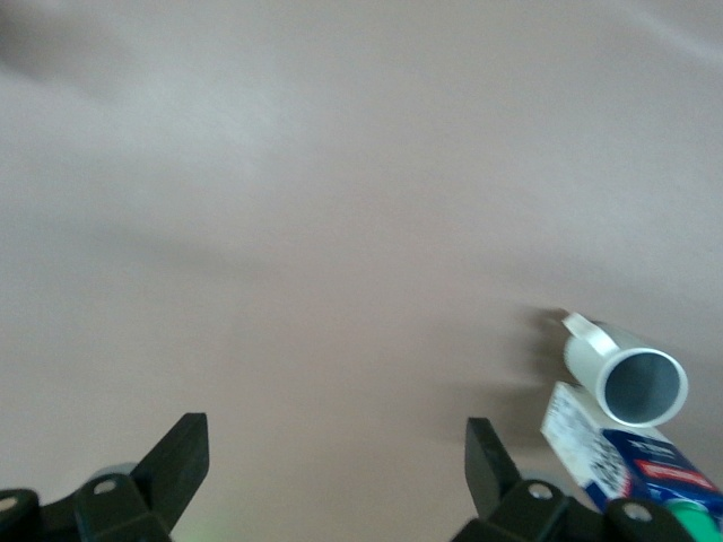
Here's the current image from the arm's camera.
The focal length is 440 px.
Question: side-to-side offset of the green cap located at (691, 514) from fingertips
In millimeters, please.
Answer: right by 256 millimeters

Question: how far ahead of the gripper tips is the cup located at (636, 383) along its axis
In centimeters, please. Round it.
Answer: about 31 centimeters

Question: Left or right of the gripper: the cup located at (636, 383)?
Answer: right

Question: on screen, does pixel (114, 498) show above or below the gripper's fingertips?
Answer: below

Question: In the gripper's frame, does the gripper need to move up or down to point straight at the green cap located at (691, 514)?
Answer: down

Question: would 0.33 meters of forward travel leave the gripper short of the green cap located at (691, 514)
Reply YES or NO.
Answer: NO

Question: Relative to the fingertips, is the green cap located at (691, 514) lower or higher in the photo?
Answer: lower

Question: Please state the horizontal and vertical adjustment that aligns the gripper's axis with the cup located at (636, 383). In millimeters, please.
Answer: right by 309 millimeters, then down by 83 millimeters

